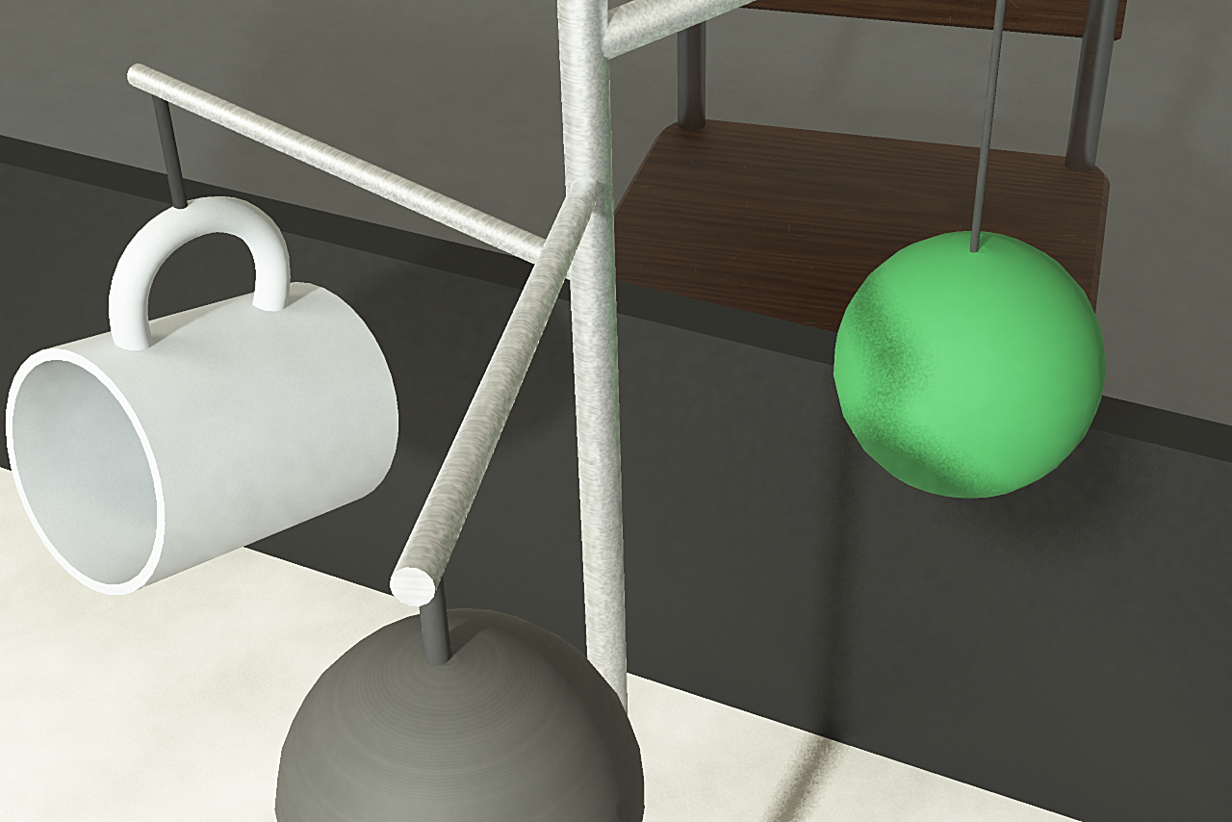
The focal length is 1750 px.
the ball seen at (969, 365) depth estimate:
0.406 m
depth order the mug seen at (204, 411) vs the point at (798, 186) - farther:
the point at (798, 186)
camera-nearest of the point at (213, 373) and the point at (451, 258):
the point at (213, 373)
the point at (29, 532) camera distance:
0.819 m
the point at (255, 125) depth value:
0.427 m
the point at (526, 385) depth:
0.670 m
